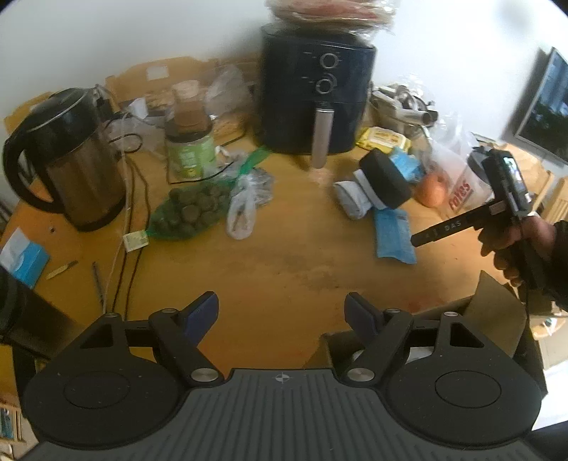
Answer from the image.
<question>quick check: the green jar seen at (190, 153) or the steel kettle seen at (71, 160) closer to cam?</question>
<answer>The steel kettle, I think.</answer>
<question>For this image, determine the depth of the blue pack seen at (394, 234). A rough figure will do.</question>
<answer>The depth is 45cm.</answer>
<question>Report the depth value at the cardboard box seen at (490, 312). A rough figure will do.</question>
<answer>Roughly 20cm.</answer>
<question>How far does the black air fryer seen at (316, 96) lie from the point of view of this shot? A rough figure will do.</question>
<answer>Approximately 45cm.</answer>
